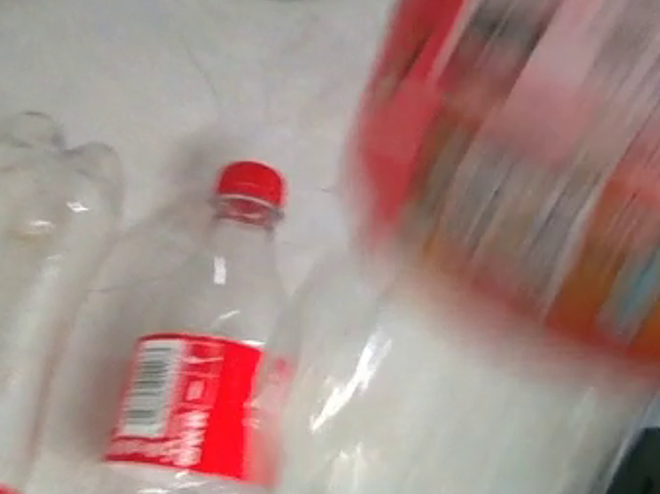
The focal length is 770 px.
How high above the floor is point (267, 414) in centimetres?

6 cm

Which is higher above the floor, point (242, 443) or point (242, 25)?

point (242, 443)

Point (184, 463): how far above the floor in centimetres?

6 cm

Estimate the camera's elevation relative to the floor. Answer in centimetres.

30 cm

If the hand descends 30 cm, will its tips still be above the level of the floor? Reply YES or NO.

NO

